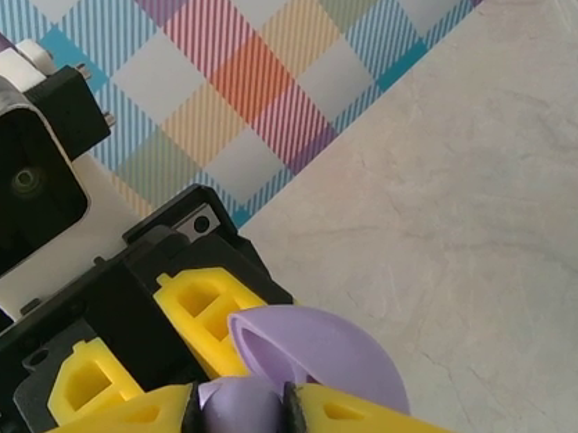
In this picture, how far from the camera is the spot at pixel (46, 271)?
Answer: 6.5 inches.
Which has the larger depth value, the spot at pixel (197, 35) or the spot at pixel (93, 425)?
Answer: The spot at pixel (197, 35).
which one is more distant the spot at pixel (413, 307) or the spot at pixel (312, 49)
Answer: The spot at pixel (312, 49).
i need the depth for the spot at pixel (471, 258)
Answer: 19.0 inches.
